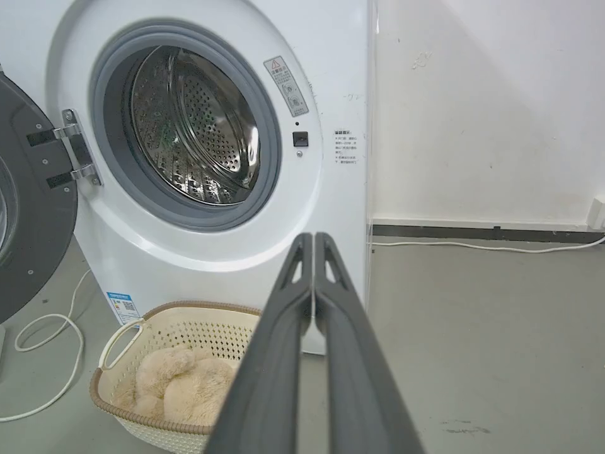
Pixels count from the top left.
Between the spot at (532, 329) and the spot at (353, 28), the more distant from the lens is the spot at (532, 329).
Between the spot at (213, 208) and the spot at (515, 280), the more distant from the lens is the spot at (515, 280).
Between the spot at (486, 144) and the spot at (65, 147), the more distant from the lens is the spot at (486, 144).
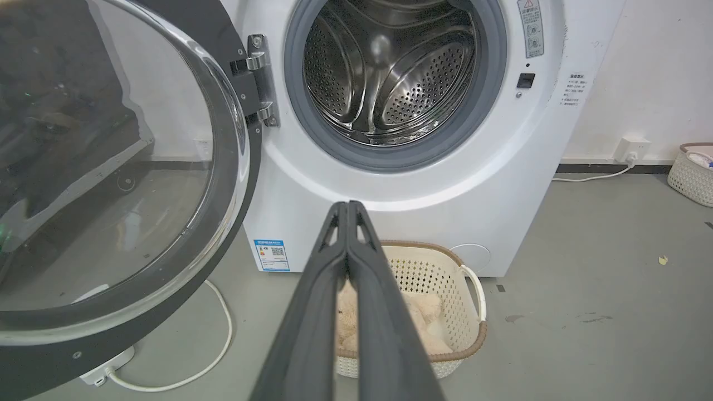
Between the spot at (341, 186) and the spot at (539, 112), the more distant from the lens is the spot at (341, 186).
Between the spot at (484, 249) and the spot at (377, 162), the more distant from the lens is the spot at (484, 249).
Between the spot at (253, 217) and the spot at (615, 116), the more distant from the lens is the spot at (615, 116).
